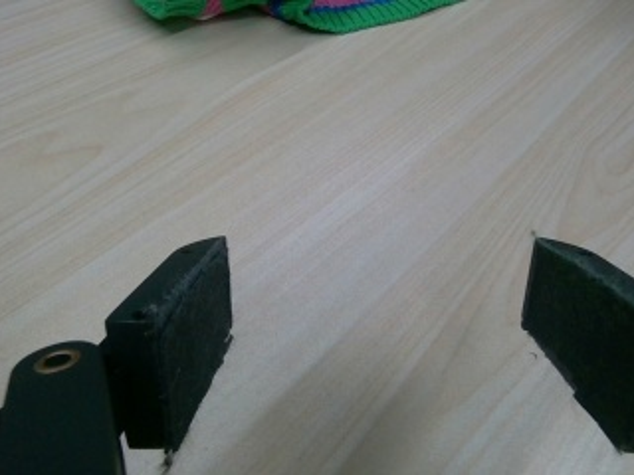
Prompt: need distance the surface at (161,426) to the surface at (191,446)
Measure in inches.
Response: 2.4

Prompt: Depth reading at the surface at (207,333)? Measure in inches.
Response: 3.5

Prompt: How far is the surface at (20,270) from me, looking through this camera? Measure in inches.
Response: 6.2

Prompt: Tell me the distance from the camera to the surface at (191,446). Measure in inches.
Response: 4.9

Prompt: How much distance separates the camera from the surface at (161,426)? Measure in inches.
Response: 2.8

